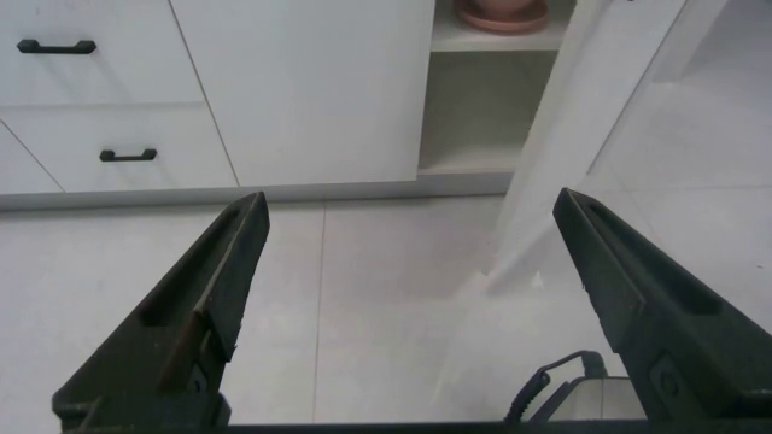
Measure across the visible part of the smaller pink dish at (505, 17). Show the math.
True size ≈ 15.4 cm
Edges: (460, 17), (547, 17)
Size in pixels = 547 − 460 = 87 px
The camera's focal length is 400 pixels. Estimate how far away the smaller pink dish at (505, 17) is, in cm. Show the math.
Depth = focal length × true size / size in pixels = 400 × 15.4 / 87 = 70.8 cm
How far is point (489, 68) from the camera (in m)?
1.159
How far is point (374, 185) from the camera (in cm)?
95.8
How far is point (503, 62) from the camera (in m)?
1.184
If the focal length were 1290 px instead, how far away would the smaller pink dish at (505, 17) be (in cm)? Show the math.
Depth = focal length × true size / size in pixels = 1290 × 15.4 / 87 = 228.3 cm
